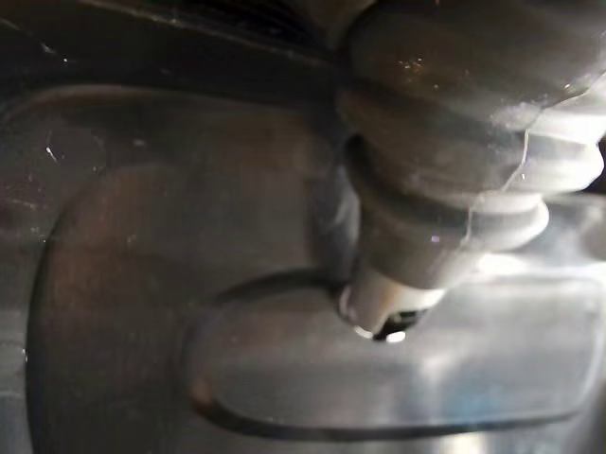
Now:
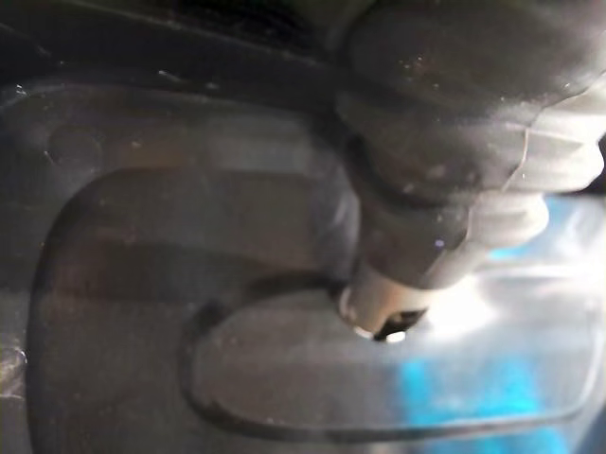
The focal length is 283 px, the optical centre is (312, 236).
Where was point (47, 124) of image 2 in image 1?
moved
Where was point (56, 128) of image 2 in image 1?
moved
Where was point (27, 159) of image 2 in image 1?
moved
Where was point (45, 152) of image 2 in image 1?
moved
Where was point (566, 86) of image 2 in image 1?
on the gripper
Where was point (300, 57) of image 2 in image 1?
on the gripper
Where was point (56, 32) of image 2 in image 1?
on the gripper
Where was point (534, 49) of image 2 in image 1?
on the gripper
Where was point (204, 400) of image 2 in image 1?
moved
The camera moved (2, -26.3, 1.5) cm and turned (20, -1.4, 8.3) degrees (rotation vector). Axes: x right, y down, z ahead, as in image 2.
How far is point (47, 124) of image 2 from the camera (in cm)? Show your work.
In image 1: it moved, so can't triangulate
Depth ≈ 8.1 cm
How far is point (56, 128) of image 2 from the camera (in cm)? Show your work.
In image 1: it moved, so can't triangulate
Depth ≈ 8.2 cm
